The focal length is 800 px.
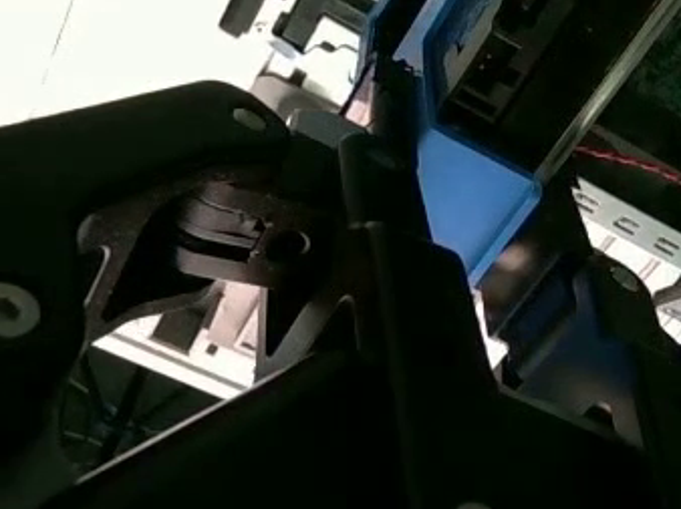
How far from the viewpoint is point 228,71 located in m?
0.494

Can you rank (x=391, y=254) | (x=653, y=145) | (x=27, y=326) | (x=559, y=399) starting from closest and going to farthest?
1. (x=27, y=326)
2. (x=391, y=254)
3. (x=559, y=399)
4. (x=653, y=145)

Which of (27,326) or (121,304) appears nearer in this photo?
(27,326)

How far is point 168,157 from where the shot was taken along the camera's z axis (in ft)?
0.311

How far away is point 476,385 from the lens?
0.080m

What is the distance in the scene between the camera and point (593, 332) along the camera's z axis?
11.0cm

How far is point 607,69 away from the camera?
12.4 centimetres

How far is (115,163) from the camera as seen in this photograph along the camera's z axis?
90 millimetres

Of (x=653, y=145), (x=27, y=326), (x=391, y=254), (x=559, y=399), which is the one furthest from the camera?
(x=653, y=145)

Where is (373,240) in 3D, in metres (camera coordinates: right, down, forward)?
(0.004, -0.002, 0.093)

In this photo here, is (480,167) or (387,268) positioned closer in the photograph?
(387,268)

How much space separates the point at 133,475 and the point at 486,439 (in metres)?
0.031

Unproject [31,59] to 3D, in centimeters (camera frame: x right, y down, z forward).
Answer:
(-19.1, -12.1, 50.2)

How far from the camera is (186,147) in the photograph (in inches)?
3.85

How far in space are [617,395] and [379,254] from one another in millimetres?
35

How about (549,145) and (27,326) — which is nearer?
(27,326)

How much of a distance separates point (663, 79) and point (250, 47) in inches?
9.77

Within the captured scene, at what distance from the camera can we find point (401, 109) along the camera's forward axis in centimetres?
13.5

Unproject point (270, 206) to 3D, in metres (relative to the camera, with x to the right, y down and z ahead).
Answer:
(-0.009, -0.006, 0.106)

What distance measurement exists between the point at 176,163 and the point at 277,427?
36 mm

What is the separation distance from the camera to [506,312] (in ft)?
0.439

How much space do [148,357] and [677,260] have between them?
1.386 ft

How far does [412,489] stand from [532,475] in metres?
0.014
